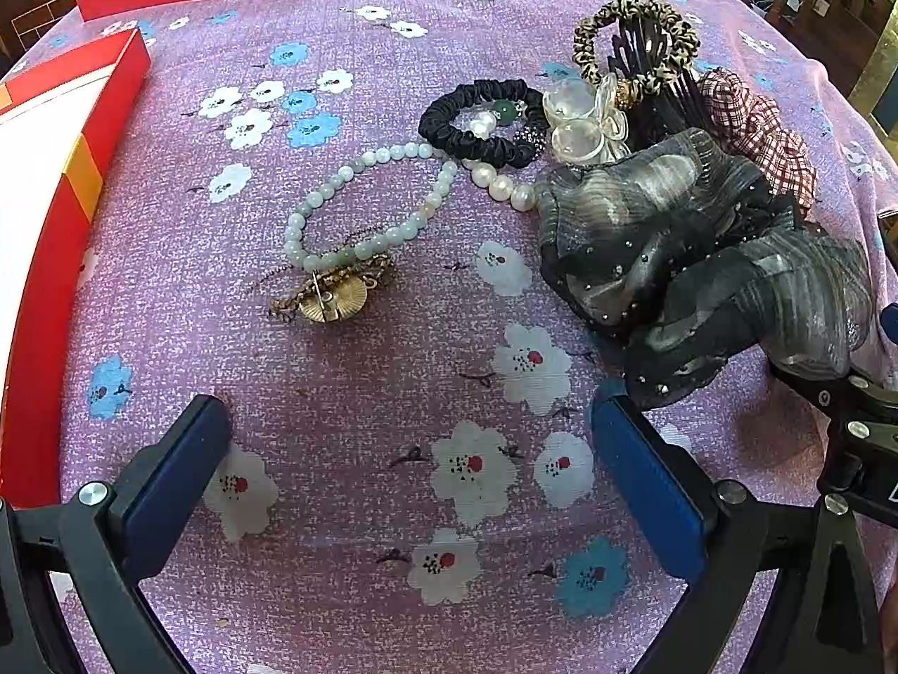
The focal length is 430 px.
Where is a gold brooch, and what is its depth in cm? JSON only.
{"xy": [329, 297], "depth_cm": 12.7}
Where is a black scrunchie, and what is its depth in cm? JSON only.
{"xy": [461, 145], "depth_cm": 15.1}
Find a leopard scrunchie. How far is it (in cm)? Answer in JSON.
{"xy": [684, 40], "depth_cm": 12.9}
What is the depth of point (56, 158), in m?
0.168
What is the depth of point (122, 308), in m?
0.130
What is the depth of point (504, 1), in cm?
26.6
